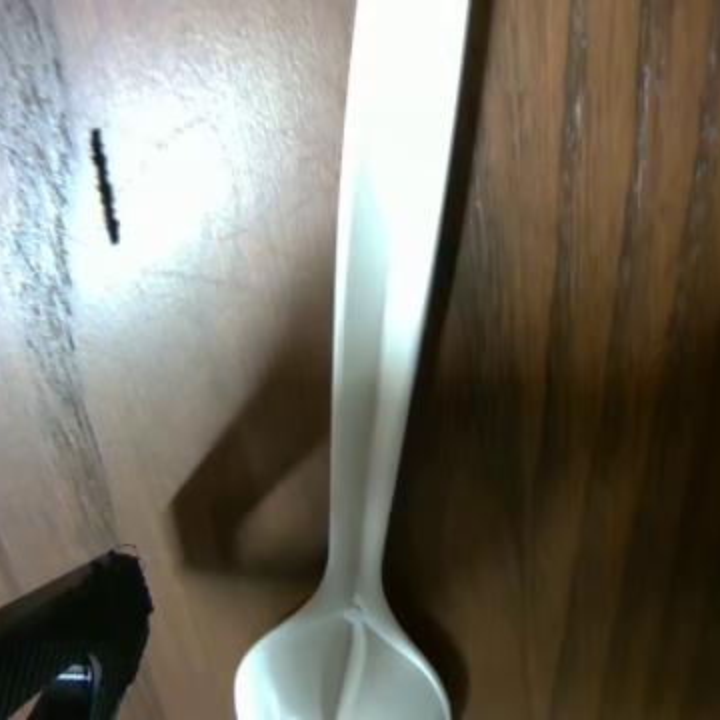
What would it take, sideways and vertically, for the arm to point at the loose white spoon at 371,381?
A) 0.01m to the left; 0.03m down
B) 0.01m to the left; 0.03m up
B
